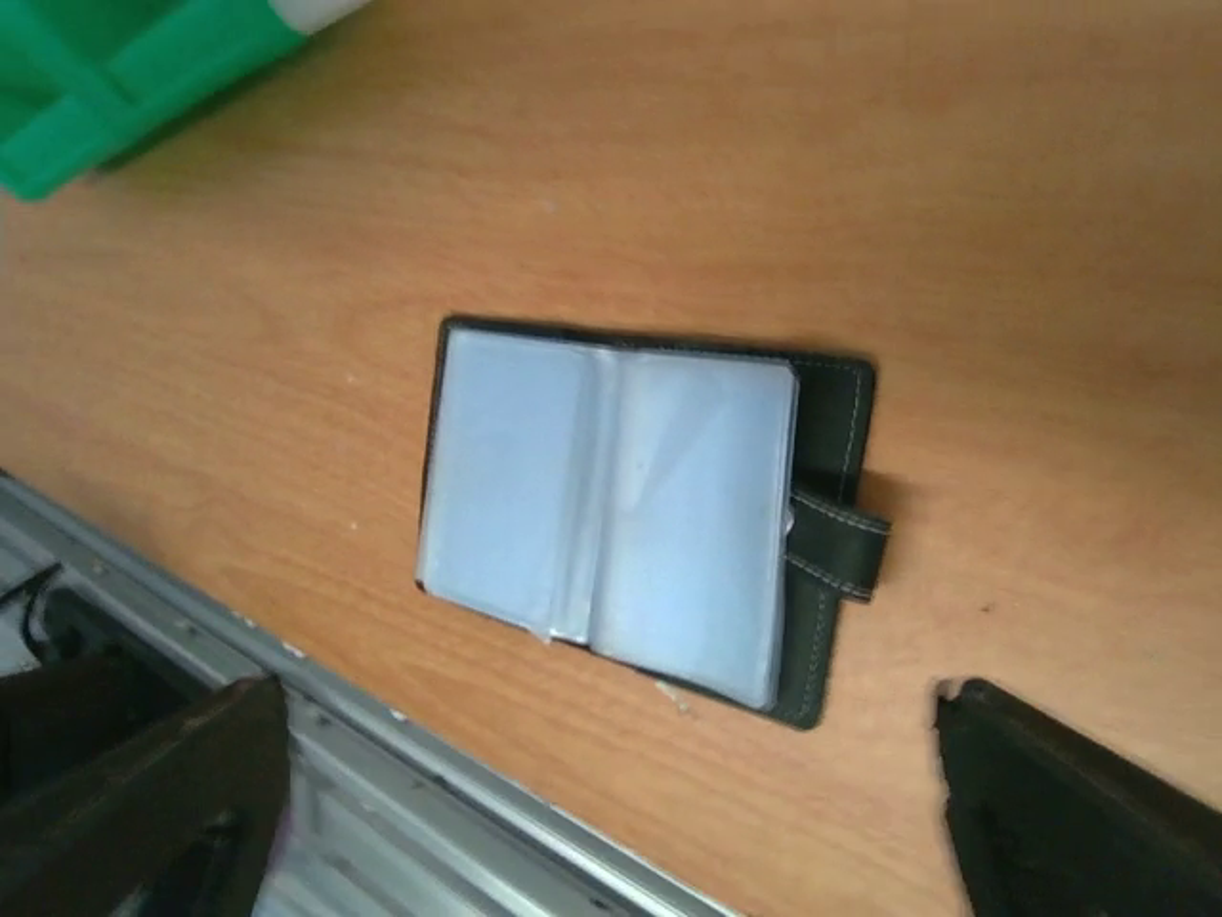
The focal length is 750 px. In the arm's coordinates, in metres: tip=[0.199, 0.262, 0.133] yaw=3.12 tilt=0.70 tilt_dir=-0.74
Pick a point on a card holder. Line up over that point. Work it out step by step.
Card holder: at (587, 386)
Going straight down, the gripper lands at: (848, 584)
Gap right in the image ~ -0.084 m
Gap up in the image ~ 0.053 m
Image right, in the arm's axes = (cos(yaw), sin(yaw)) = (cos(3.12), sin(3.12)) = (-1.000, 0.022)
Image up, in the arm's axes = (-sin(yaw), cos(yaw)) = (-0.022, -1.000)
Move = gap right * image right + gap up * image up = -0.084 * (-1.000, 0.022) + 0.053 * (-0.022, -1.000) = (0.083, -0.055) m
Target = tip + move = (0.199, 0.262) + (0.083, -0.055) = (0.282, 0.207) m
Length of the move = sqrt(0.083**2 + (-0.055)**2) = 0.100 m
Already lined up (within 0.02 m)? 0.100 >= 0.02, so no
